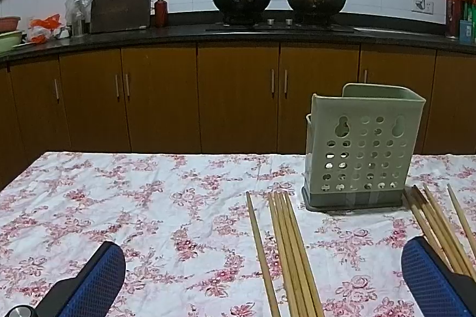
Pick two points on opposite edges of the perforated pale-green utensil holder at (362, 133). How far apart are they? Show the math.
Physical size ≈ 15.7 cm
Edges: (359, 208), (367, 84)
Apparent size = √((367 - 359)² + (208 - 84)²) = 124 px
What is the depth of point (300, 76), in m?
1.53
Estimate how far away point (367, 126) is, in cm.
36.0
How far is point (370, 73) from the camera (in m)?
1.53
